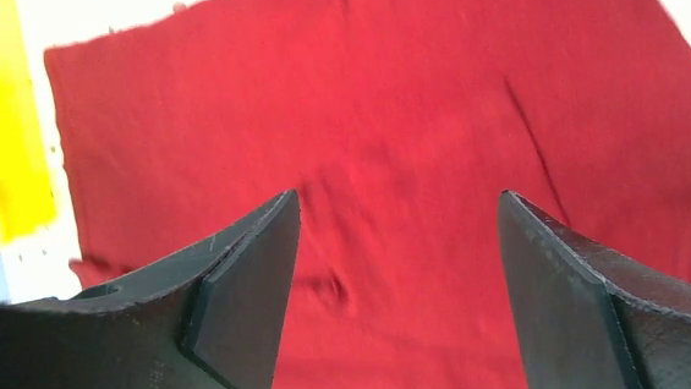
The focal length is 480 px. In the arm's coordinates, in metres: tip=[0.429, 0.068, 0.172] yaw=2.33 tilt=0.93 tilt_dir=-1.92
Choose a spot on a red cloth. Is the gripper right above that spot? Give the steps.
Red cloth: at (453, 45)
Where the gripper would land: (533, 160)
Error right in the picture ≈ -0.051 m
Error up in the picture ≈ 0.069 m
Picture right, in the arm's axes = (cos(yaw), sin(yaw)) = (cos(2.33), sin(2.33)) = (-0.688, 0.725)
Picture up, in the arm's axes = (-sin(yaw), cos(yaw)) = (-0.725, -0.688)
Move = error right × picture right + error up × picture up = -0.051 × (-0.688, 0.725) + 0.069 × (-0.725, -0.688) = (-0.015, -0.084) m
Goal = tip + move = (0.429, 0.068) + (-0.015, -0.084) = (0.414, -0.016) m
Distance to move = √((-0.015)² + (-0.084)²) = 0.085 m
Lined up (within 0.02 m)? 0.085 ≥ 0.02, so no
